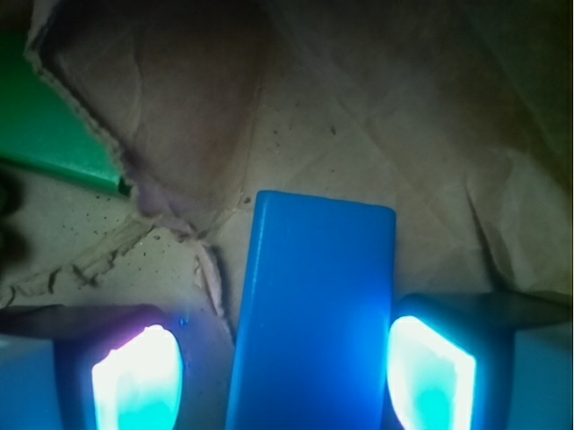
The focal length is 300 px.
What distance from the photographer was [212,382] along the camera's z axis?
0.222 ft

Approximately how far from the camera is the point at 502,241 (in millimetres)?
67

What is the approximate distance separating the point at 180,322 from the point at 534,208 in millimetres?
86

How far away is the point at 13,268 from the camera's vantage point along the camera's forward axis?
6.8cm

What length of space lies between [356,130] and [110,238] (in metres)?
0.07

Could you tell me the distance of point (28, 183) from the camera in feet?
0.23

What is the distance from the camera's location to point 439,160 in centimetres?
7.6

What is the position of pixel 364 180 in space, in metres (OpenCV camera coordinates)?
(0.025, -0.010, 0.079)

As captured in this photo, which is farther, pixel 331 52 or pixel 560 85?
pixel 331 52

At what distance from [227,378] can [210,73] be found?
0.07 m

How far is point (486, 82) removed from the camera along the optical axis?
61mm

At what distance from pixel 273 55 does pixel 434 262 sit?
0.229 feet

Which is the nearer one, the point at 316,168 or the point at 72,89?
the point at 72,89

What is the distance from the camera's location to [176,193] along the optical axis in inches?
2.49

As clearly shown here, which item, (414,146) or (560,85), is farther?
(414,146)

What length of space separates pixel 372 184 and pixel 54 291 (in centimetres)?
8.5

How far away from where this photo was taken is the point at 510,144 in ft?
0.21

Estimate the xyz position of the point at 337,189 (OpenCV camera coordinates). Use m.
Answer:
(0.017, -0.008, 0.078)

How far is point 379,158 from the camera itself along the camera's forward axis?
0.08m

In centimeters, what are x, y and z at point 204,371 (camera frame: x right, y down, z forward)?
(-1.6, 3.6, 6.8)
